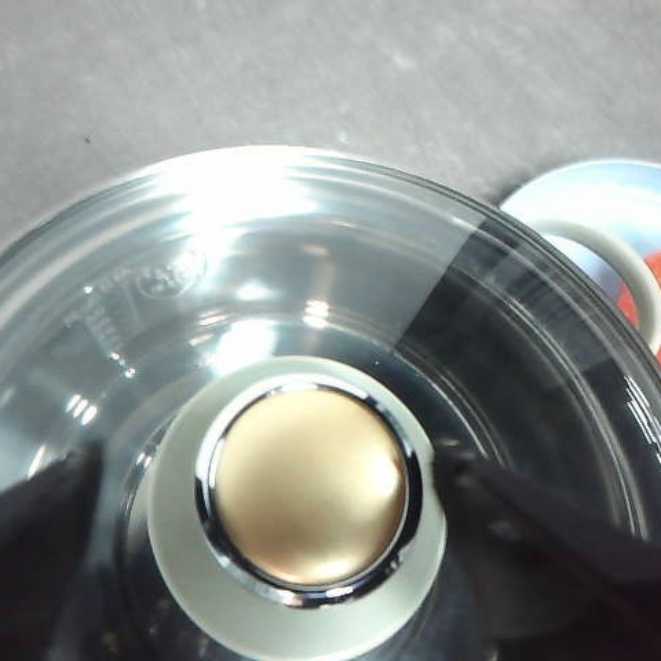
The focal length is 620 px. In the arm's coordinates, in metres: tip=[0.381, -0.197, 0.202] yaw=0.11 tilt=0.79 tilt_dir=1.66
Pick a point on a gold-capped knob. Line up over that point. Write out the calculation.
Gold-capped knob: pixel (305, 482)
Spot straight below the gripper: (270, 457)
Error right in the picture ≈ 0.008 m
Error up in the picture ≈ -0.005 m
Picture right, in the arm's axes = (cos(yaw), sin(yaw)) = (cos(0.11), sin(0.11)) = (0.994, 0.110)
Picture up, in the arm's axes = (-sin(yaw), cos(yaw)) = (-0.110, 0.994)
Move = error right · picture right + error up · picture up = 0.008 · (0.994, 0.110) + (-0.005) · (-0.110, 0.994) = (0.009, -0.004) m
Goal = tip + move = (0.381, -0.197) + (0.009, -0.004) = (0.390, -0.201) m
Length of the move = √(0.009² + (-0.004)²) = 0.010 m
Lined up to begin with (within 0.02 m)? 0.010 < 0.02, so yes
